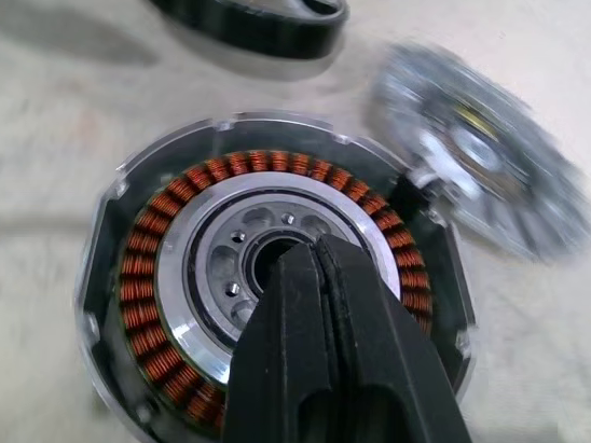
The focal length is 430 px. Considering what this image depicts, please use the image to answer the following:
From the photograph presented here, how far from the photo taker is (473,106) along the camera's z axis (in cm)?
16.7

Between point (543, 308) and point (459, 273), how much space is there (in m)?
0.04

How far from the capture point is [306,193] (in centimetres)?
12.4

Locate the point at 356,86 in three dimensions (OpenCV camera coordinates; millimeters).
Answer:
(25, -56, 176)

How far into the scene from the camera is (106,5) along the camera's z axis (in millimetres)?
174

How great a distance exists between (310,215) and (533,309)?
0.08 meters

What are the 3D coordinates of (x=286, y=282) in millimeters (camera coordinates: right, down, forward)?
(-2, 11, 73)

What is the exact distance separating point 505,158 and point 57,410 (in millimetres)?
163

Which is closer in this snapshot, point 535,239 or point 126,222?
point 126,222

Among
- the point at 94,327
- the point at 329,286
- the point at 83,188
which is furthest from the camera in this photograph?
the point at 83,188

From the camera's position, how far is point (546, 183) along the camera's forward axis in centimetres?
16.0

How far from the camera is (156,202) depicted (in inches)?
4.52

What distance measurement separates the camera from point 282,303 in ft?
0.22

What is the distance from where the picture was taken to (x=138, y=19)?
173mm

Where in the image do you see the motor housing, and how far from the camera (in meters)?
(153, 286), 0.104 meters

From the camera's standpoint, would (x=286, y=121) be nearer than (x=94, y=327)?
No

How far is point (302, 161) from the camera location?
0.420 feet

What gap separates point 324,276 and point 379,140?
9.7 cm
